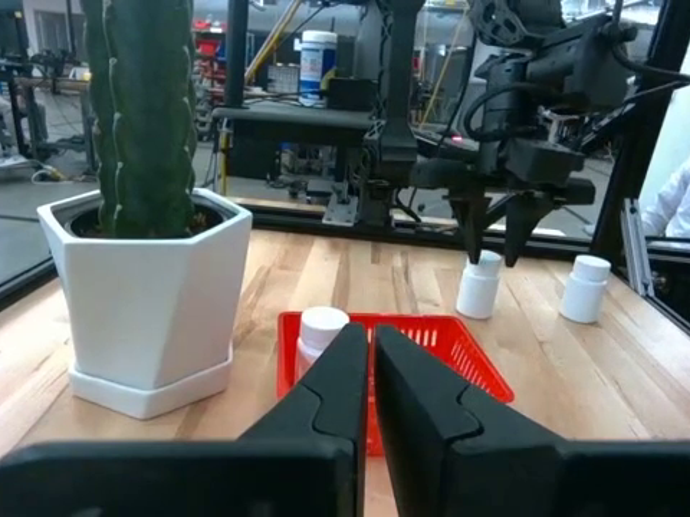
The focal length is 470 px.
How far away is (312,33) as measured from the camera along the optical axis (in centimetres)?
143.2

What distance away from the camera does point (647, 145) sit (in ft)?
2.285

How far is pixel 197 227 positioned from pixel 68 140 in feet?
13.374

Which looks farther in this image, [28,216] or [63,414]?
[28,216]

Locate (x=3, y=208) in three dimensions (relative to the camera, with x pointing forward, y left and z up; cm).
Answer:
(305.9, 232.4, 33.7)

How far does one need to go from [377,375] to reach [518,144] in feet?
1.312

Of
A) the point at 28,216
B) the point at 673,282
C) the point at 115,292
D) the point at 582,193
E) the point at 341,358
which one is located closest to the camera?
the point at 341,358

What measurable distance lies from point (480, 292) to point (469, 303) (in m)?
0.020

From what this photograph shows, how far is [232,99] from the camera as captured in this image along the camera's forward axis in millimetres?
1127

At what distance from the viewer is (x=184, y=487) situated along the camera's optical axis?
0.035 meters

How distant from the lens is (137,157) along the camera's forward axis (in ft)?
0.982

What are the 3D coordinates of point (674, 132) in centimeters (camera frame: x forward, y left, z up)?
(257.4, -179.1, 68.3)

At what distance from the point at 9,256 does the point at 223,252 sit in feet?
8.834

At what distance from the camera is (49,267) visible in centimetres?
53.6

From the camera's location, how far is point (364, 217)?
30.28 inches

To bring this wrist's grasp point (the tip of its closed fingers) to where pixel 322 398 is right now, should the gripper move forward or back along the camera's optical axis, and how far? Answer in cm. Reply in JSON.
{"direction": "back", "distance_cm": 4.1}

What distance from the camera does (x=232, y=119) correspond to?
3.733 feet

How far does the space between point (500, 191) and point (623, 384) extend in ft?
0.733

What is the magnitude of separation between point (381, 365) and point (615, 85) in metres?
0.427

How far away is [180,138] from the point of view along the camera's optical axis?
1.013ft

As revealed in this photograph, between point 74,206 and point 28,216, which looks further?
point 28,216

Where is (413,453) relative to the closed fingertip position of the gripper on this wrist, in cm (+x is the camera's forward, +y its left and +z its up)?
(-3.7, -0.4, -1.0)

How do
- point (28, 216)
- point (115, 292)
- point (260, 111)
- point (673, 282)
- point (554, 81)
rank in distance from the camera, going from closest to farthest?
1. point (115, 292)
2. point (554, 81)
3. point (673, 282)
4. point (260, 111)
5. point (28, 216)

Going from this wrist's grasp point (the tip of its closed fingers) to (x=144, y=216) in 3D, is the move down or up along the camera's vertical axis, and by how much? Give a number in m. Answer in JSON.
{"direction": "up", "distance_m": 0.049}

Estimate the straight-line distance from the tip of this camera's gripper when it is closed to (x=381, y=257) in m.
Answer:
0.595

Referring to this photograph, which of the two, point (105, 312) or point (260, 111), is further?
point (260, 111)

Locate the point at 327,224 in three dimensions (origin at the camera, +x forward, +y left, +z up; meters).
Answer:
(0.770, 0.031, 0.055)
